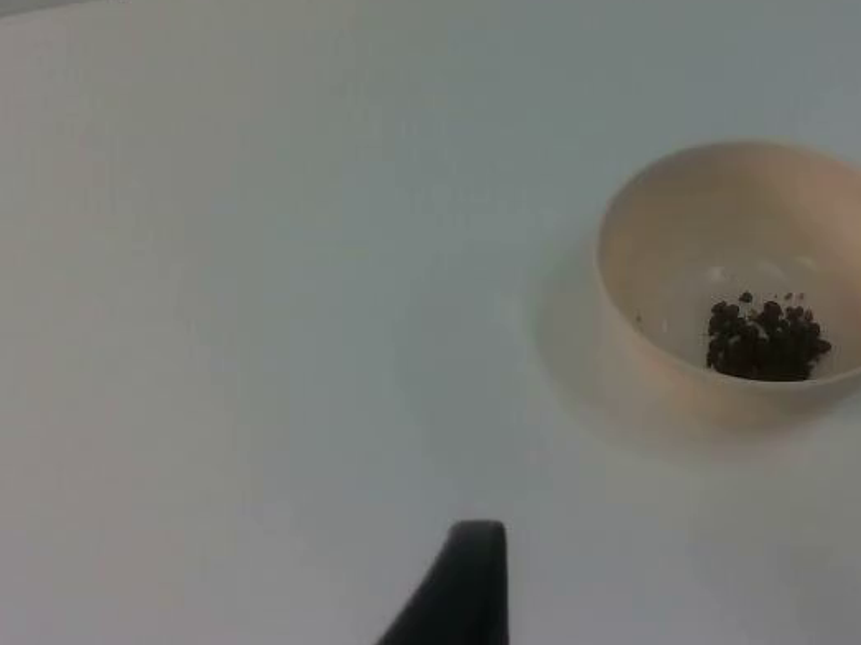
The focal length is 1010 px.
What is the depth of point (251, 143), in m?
0.601
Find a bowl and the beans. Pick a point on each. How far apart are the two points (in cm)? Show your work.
Bowl: pixel (659, 226), depth ≈ 49.4 cm
Beans: pixel (761, 338), depth ≈ 48.6 cm
Difference across the image ≈ 7.3 cm
Depth difference = 49.4 - 48.6 = 0.8 cm
Distance = √(difference across the image² + depth difference²) = √(7.3² + 0.8²) = 7.3 cm
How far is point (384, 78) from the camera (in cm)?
63.8
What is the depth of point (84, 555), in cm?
43.0
